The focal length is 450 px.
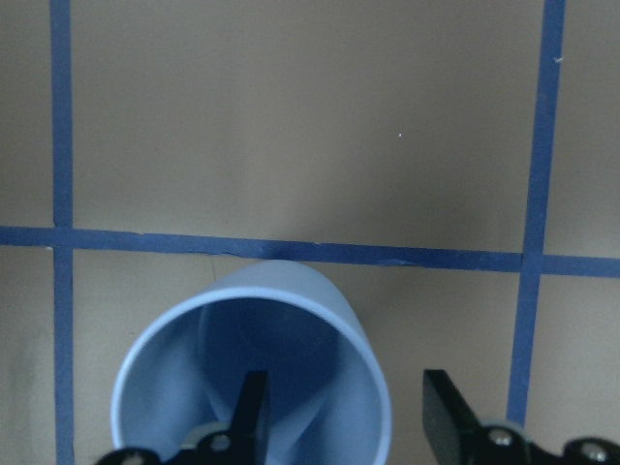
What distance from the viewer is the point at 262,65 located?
21.3 cm

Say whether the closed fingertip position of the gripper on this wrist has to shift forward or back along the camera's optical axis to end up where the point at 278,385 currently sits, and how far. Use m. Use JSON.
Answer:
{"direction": "forward", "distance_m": 0.050}

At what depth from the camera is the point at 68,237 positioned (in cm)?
22.6

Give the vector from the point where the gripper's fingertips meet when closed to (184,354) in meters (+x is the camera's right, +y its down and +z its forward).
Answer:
(-0.060, -0.012, 0.010)

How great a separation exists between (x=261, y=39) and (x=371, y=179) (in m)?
0.084

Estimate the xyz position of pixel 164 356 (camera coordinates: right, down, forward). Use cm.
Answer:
(-5.0, 4.1, 15.2)

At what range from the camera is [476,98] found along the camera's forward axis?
8.36 inches

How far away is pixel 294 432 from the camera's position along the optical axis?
0.174 m

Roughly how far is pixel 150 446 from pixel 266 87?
158 millimetres

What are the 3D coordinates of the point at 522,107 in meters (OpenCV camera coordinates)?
(0.100, -0.060, 0.212)

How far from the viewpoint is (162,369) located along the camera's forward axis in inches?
5.97

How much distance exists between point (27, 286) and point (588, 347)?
0.938ft

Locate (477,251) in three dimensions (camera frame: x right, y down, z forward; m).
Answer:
(0.081, 0.008, 0.221)

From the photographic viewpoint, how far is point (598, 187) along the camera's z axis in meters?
0.215

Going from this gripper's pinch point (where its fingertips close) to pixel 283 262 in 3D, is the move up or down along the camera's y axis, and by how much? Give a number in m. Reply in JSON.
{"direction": "up", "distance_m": 0.045}

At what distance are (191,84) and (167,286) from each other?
0.100m

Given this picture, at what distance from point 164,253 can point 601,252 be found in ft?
0.707

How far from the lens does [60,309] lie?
231 mm

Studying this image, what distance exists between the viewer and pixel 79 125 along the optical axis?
8.63 inches

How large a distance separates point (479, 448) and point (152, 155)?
186 mm

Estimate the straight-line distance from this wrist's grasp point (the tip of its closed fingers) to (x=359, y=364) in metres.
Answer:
0.015

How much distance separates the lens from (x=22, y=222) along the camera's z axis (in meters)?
0.226
